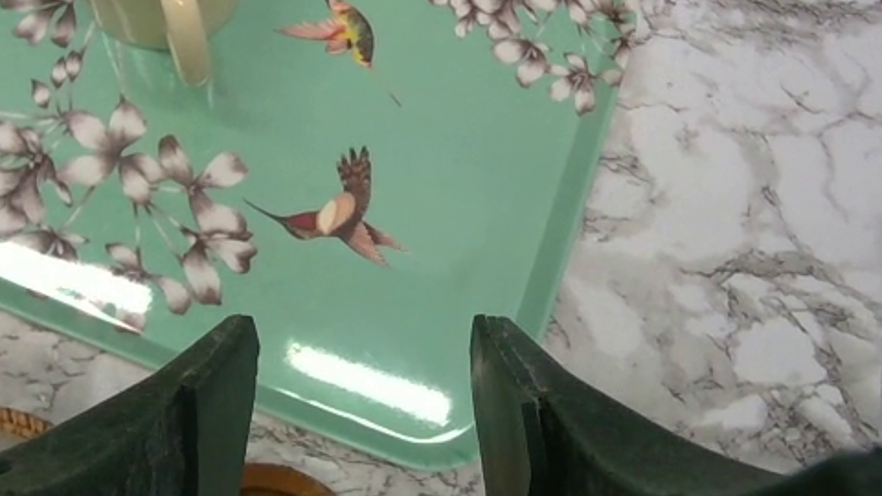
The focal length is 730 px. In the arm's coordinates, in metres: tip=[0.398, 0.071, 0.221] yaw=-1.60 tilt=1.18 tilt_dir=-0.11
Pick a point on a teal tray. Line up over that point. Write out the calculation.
Teal tray: pixel (28, 162)
Going straight down, the gripper lands at: (293, 399)
Error right in the image ≈ -0.127 m
Error up in the image ≈ 0.107 m
Image right, in the arm's axes = (cos(yaw), sin(yaw)) = (cos(-1.60), sin(-1.60)) = (-0.029, -1.000)
Image up, in the arm's axes = (-sin(yaw), cos(yaw)) = (1.000, -0.029)
Move = error right × image right + error up × image up = -0.127 × (-0.029, -1.000) + 0.107 × (1.000, -0.029) = (0.111, 0.124) m
New position = tip + move = (0.398, 0.071) + (0.111, 0.124) = (0.509, 0.195) m
Length of the move = √(0.111² + 0.124²) = 0.166 m
Lined up before the move (within 0.02 m)? 0.166 ≥ 0.02, so no
